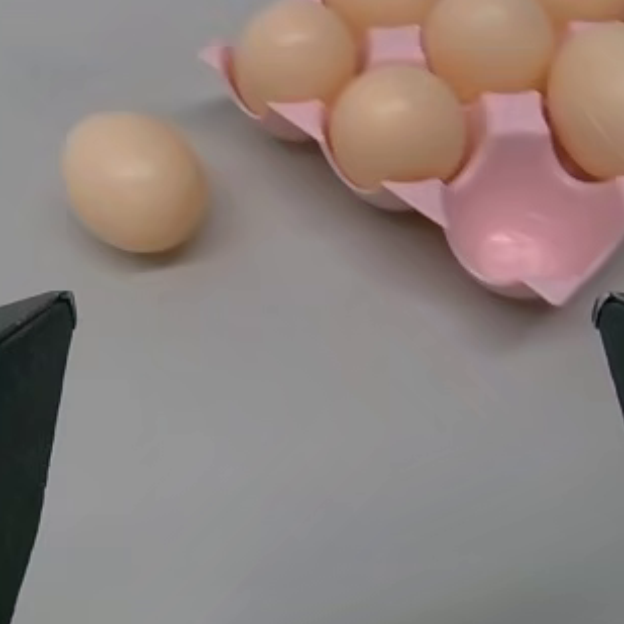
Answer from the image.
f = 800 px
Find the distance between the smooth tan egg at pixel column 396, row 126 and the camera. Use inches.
The smooth tan egg at pixel column 396, row 126 sits about 8.4 inches away.
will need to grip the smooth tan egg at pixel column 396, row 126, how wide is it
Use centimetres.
4.1 centimetres or so.
